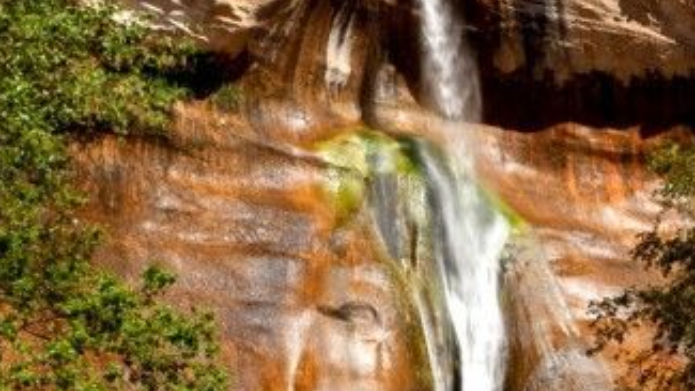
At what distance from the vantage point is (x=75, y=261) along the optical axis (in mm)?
7757

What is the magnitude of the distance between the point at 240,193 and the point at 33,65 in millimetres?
16605

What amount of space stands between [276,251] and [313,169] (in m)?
3.29

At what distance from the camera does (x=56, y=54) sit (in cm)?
930

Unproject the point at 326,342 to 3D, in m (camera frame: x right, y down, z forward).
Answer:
(-0.45, 3.15, 23.21)

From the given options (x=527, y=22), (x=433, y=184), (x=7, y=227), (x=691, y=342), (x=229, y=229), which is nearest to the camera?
(x=7, y=227)

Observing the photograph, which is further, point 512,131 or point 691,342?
point 512,131

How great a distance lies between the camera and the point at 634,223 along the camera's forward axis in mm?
32382

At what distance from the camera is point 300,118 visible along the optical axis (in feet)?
97.9

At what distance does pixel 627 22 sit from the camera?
34.4 metres

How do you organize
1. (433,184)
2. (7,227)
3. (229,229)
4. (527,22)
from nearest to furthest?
(7,227), (229,229), (433,184), (527,22)

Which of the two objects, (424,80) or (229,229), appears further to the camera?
(424,80)

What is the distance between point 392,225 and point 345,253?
87.8 inches

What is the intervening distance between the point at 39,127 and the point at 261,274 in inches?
611

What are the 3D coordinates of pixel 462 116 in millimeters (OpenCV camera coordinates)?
(3622, -2481, 33930)

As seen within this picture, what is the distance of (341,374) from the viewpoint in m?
22.9

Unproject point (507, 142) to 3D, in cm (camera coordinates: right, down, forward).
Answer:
(500, -167, 3371)

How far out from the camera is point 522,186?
107 ft

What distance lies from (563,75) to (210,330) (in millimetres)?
28144

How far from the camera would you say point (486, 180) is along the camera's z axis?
32.1 m

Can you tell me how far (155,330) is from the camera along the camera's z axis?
767cm

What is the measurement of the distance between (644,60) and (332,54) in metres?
10.8

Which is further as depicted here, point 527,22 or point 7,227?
point 527,22
